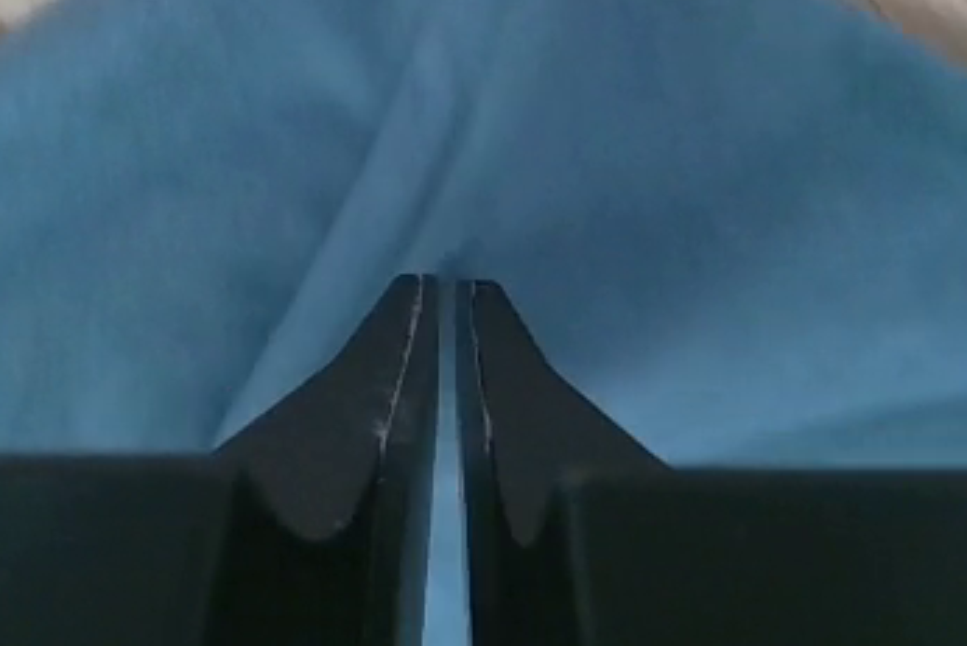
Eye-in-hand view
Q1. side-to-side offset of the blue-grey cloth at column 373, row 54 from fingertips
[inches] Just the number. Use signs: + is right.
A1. -0.4

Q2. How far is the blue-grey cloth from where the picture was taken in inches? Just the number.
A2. 5.8

